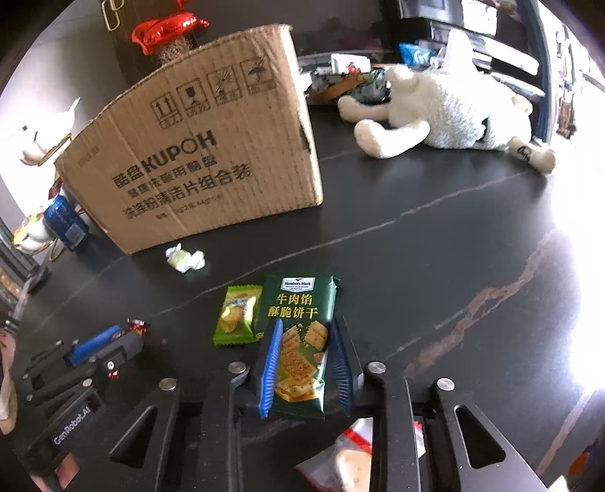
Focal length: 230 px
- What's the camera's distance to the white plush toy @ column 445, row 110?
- 186 millimetres.
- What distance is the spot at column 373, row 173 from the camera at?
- 218 millimetres.
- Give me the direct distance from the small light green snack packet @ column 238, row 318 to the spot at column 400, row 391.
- 106 millimetres.
